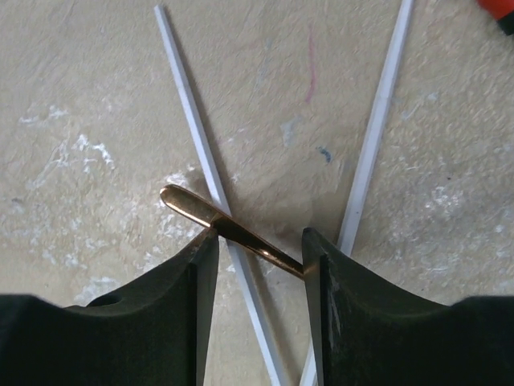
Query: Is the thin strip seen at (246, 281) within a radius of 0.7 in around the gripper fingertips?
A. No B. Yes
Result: A
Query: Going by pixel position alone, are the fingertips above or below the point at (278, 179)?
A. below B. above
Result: A
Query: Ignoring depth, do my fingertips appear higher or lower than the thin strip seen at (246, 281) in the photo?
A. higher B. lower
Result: A
